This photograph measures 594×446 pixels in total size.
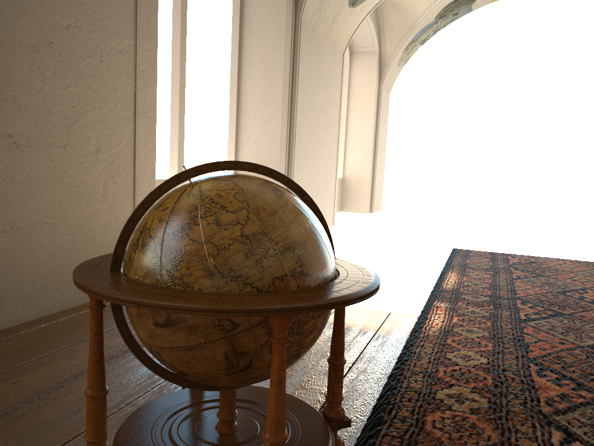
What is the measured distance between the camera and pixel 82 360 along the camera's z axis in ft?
11.9

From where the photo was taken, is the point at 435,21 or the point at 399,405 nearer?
the point at 399,405

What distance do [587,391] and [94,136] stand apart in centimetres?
464

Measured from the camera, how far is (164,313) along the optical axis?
1.85 m

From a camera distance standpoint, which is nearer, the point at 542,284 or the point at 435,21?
the point at 542,284

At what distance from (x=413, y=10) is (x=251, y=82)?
8.22 m

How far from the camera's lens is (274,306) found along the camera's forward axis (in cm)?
166

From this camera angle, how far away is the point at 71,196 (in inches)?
187

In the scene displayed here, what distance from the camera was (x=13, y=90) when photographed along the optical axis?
4075 millimetres

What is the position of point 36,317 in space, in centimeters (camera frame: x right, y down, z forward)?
(-228, 74, 450)

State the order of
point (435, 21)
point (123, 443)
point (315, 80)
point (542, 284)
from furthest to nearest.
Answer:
point (435, 21), point (315, 80), point (542, 284), point (123, 443)

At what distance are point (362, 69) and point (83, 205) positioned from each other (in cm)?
1350

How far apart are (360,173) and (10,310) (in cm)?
1385

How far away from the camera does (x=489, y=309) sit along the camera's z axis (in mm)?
5488

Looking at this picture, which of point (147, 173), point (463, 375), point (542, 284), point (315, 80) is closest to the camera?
point (463, 375)

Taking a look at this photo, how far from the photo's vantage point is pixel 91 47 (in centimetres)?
482

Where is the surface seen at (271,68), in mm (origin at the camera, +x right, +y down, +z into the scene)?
(-465, -3028, 9478)

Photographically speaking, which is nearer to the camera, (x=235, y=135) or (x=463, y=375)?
(x=463, y=375)

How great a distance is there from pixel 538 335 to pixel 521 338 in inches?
9.7

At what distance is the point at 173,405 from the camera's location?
2.52m

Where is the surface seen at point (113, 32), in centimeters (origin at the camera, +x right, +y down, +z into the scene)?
(-181, -198, 506)

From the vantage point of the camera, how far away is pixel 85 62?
4760mm

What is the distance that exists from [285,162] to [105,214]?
5114mm
